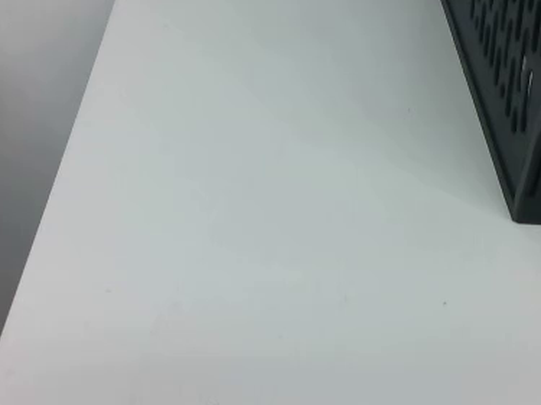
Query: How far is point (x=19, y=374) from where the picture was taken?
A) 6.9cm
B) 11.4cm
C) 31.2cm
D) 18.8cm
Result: C
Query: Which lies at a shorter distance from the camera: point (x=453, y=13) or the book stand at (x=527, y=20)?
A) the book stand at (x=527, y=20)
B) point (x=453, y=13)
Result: A
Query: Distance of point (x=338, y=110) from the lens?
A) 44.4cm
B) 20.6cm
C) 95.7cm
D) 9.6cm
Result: A
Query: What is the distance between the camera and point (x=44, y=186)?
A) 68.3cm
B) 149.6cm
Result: A
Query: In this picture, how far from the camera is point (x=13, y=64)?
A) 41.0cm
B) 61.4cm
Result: B
